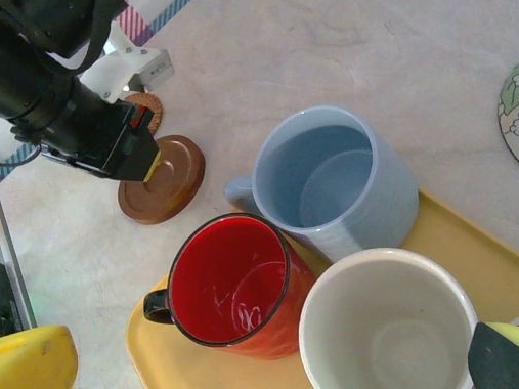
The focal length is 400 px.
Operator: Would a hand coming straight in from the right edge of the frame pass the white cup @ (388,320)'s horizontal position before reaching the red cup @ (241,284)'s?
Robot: yes
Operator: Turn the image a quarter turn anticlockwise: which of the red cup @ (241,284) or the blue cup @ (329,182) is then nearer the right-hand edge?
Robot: the red cup
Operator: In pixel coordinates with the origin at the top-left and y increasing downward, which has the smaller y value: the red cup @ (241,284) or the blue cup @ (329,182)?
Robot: the blue cup
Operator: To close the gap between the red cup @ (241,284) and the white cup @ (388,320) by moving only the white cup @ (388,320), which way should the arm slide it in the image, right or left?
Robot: left
